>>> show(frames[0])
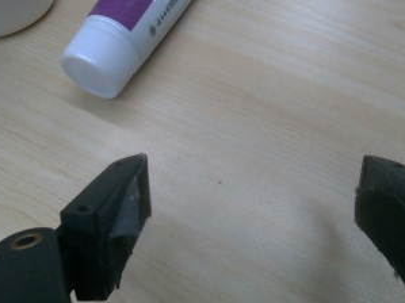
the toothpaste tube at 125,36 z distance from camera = 13.1 centimeters
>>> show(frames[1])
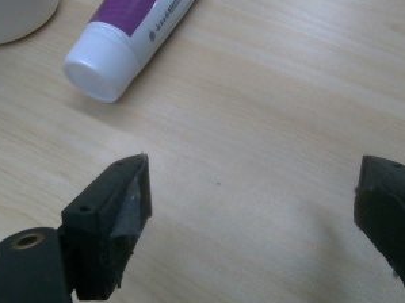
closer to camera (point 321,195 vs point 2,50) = Point 321,195
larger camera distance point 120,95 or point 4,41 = Point 4,41
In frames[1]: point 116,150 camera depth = 13.8 centimeters
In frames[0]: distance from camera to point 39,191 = 12.7 centimeters
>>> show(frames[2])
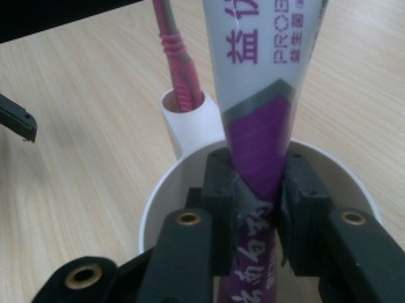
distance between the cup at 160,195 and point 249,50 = 4.9 centimeters
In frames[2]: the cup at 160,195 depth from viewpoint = 8.8 centimeters
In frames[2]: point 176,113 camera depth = 14.1 centimeters
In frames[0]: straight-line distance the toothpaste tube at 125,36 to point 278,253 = 11.1 centimeters
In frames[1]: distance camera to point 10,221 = 12.6 centimeters
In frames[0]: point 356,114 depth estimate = 13.7 centimeters
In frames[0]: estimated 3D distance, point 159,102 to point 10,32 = 9.2 centimeters
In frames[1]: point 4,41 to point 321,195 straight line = 18.1 centimeters
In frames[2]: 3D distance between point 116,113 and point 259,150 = 25.0 centimeters
